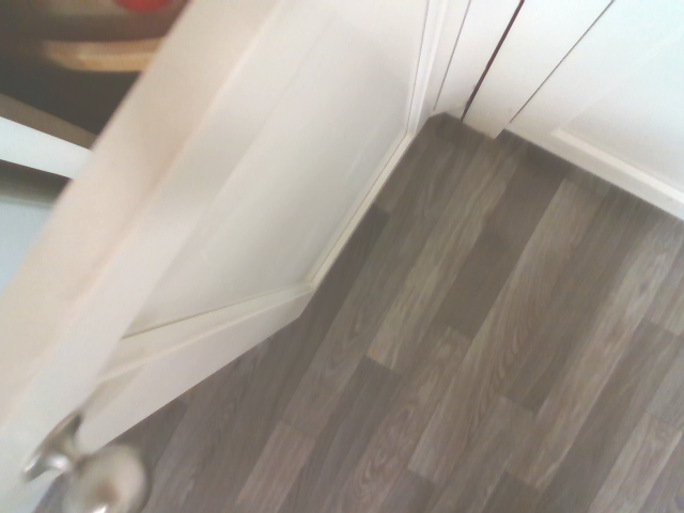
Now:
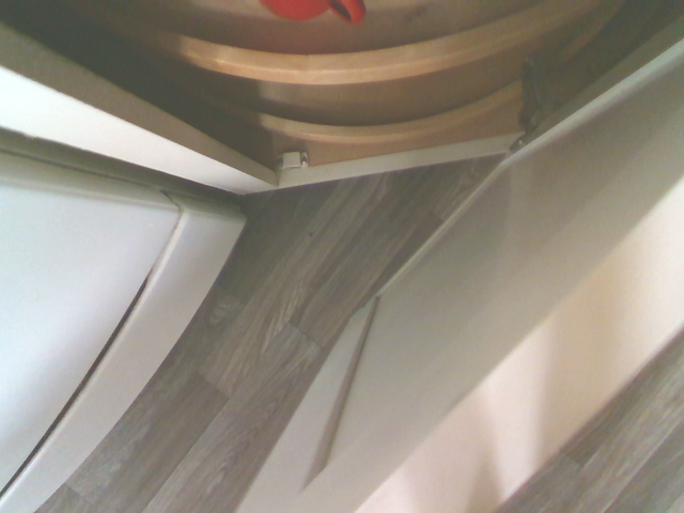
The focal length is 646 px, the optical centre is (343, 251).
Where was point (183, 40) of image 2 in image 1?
[47, 44]
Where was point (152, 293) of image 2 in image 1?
hidden
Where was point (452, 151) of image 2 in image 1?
hidden
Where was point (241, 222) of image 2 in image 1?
hidden
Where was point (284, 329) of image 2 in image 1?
hidden
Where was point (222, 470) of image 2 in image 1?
[193, 478]
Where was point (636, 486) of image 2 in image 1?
[592, 425]
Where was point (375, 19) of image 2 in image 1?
out of view
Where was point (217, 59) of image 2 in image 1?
[79, 56]
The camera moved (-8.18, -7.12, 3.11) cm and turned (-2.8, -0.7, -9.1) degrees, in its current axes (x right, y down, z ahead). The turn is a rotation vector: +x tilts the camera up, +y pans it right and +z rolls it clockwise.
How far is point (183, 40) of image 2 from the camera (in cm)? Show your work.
Match in image 1: (47, 44)
Lens distortion: small
With the camera's turn undone = (47, 44) rotated by (2.8, 0.7, 9.1) degrees = (90, -35)
Parallax in x = 90 - 183 = -93 px
Pixels from centre = 90 - 343 = -253 px
Depth = (focal length * move right - pixels from centre * move ahead) / parallax = (646 * (-8.18) - (-253) * 3.11) / (-93) = (-5284.28 - (-786.83)) / (-93) = -4497.45 / (-93) = 48.4 cm
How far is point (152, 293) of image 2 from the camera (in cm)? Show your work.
Match in image 1: hidden, so can't triangulate
Estimated depth: about 65.1 cm
